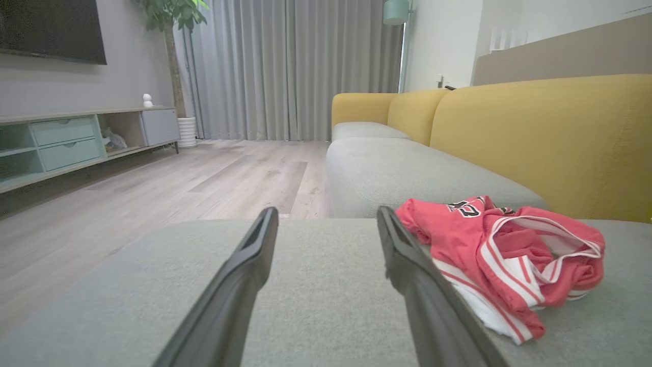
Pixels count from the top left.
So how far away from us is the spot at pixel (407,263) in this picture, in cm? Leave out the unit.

7.8

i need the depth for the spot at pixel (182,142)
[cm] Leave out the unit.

294.8

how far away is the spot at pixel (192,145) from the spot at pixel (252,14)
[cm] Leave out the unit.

187.9

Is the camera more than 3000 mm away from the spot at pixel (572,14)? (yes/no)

no

